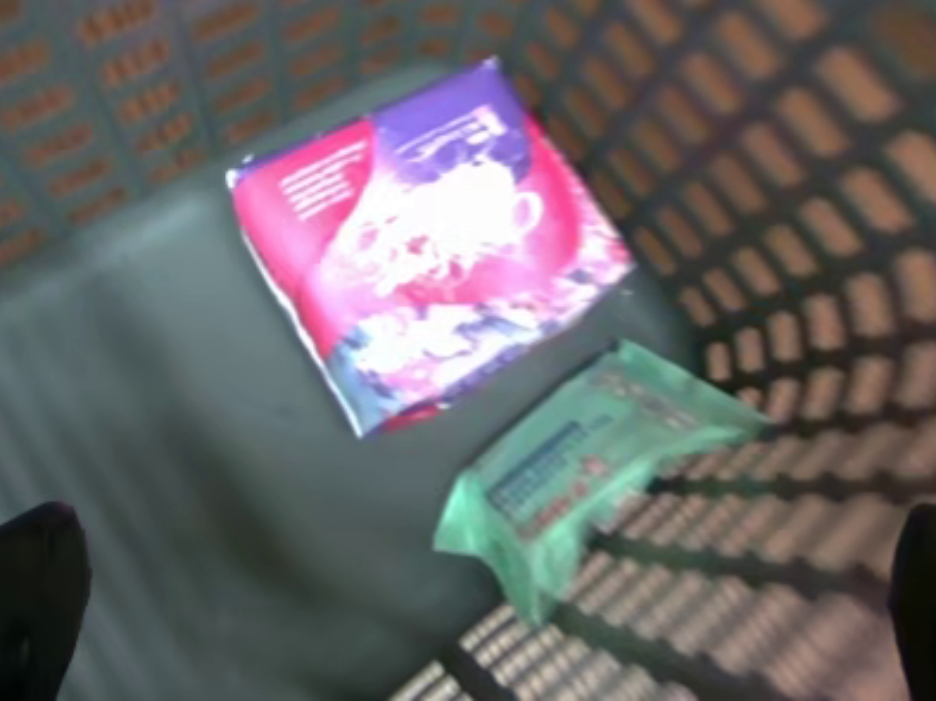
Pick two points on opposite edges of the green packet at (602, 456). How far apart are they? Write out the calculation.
True size ≈ 10.8 cm
Edges: (484, 560), (694, 377)
Apparent size = √((694 - 484)² + (560 - 377)²) = 279 px
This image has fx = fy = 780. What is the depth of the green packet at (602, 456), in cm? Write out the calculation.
Depth = focal length × true size / apparent size = 780 × 10.8 / 279 = 30.2 cm
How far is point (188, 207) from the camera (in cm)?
34.1
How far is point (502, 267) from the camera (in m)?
0.292
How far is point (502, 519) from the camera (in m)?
0.287
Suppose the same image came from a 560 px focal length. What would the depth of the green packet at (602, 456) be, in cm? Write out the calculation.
Depth = focal length × true size / apparent size = 560 × 10.8 / 279 = 21.7 cm
